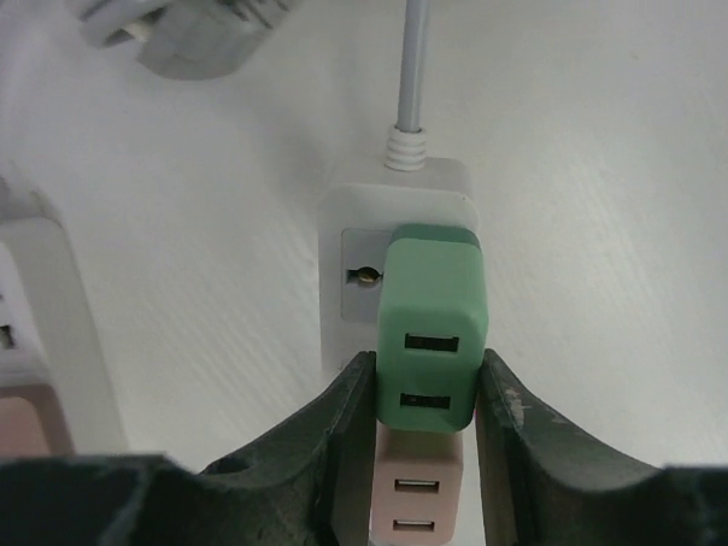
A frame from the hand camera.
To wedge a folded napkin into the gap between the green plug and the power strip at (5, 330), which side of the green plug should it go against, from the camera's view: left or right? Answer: left
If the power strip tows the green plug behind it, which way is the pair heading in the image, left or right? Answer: left
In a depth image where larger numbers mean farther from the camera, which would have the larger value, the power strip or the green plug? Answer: the power strip
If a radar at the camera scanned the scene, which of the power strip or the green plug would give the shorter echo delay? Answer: the green plug
